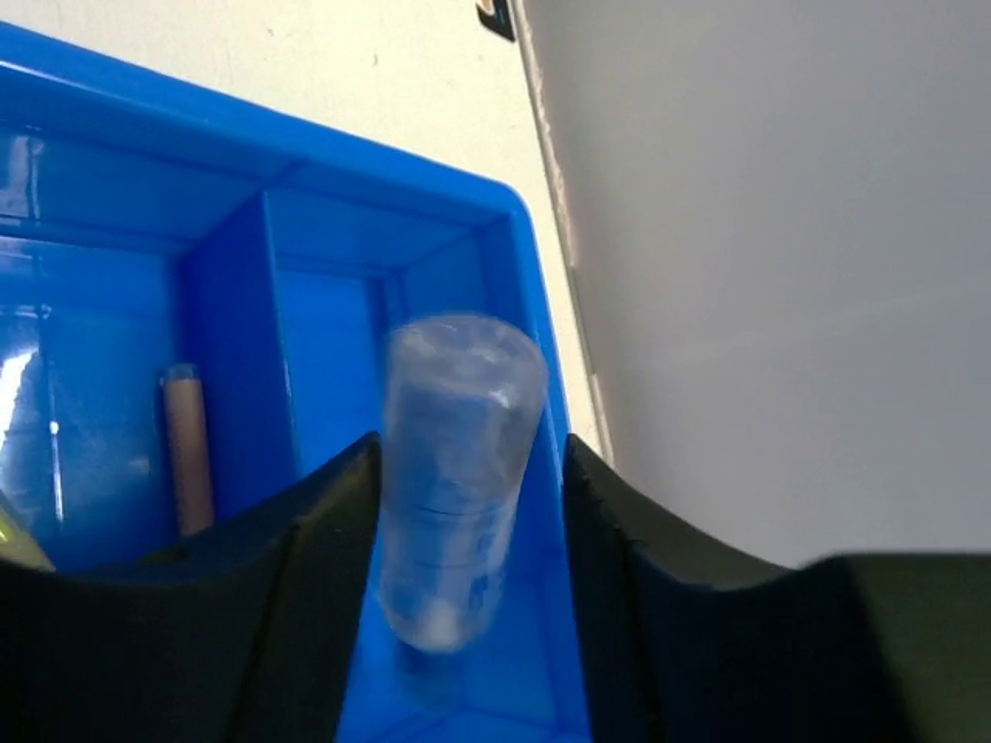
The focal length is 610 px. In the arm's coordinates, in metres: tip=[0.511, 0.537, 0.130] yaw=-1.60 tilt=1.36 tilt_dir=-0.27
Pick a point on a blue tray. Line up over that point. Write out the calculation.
Blue tray: pixel (183, 223)
Spot straight below the gripper: (470, 448)
Offset right in the image ~ -0.055 m
Offset up in the image ~ 0.071 m
Image right, in the arm's axes = (cos(yaw), sin(yaw)) = (cos(-1.60), sin(-1.60)) = (-0.029, -1.000)
Image up, in the arm's axes = (-sin(yaw), cos(yaw)) = (1.000, -0.029)
Move = offset right * image right + offset up * image up = -0.055 * (-0.029, -1.000) + 0.071 * (1.000, -0.029) = (0.073, 0.053) m
New position = tip + move = (0.511, 0.537) + (0.073, 0.053) = (0.584, 0.590) m
Length of the move = sqrt(0.073**2 + 0.053**2) = 0.090 m
Already lined up (within 0.02 m)? 0.090 >= 0.02, so no
